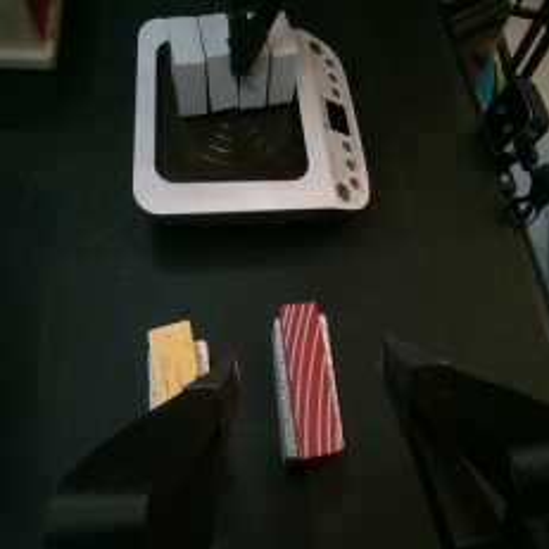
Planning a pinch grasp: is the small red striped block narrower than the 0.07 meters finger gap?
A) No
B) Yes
B
